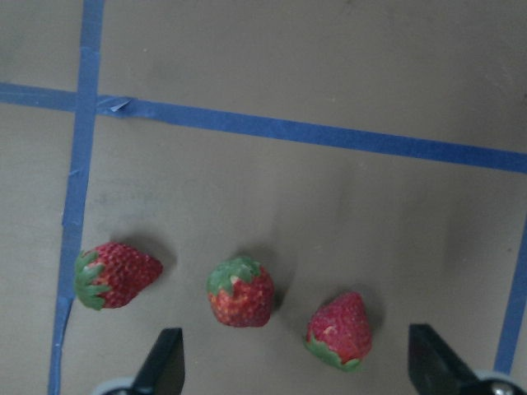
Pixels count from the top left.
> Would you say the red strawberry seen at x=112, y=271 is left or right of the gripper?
left
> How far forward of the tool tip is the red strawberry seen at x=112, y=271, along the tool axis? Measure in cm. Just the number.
1.4
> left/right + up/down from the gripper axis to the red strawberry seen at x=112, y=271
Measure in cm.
left: 8.1, up: 2.3
